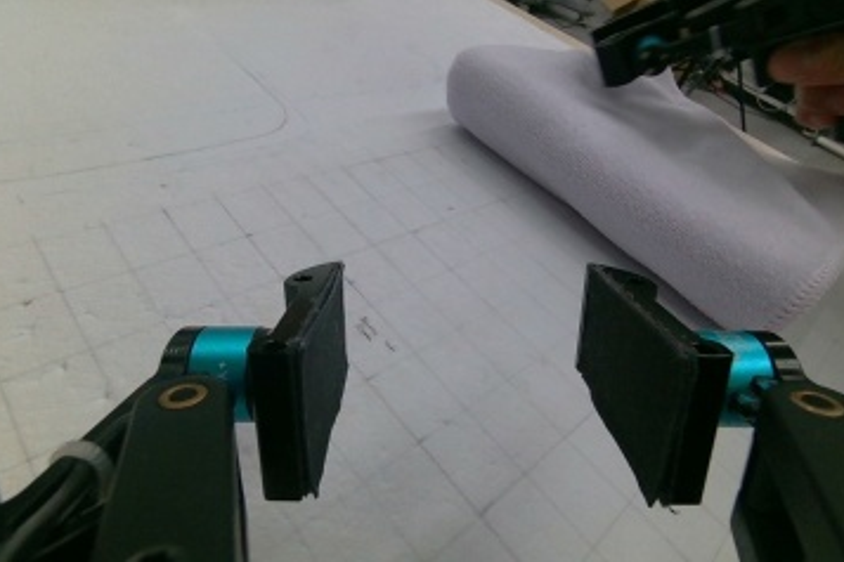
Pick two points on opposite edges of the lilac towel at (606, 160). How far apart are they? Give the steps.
Actual span ~ 18.5 cm
Endpoints: (447, 88), (843, 269)
Span in the image = sqrt((843 - 447)**2 + (269 - 88)**2) = 435 px
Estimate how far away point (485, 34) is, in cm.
43.0
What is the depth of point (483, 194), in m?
0.243
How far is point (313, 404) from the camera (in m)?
0.078
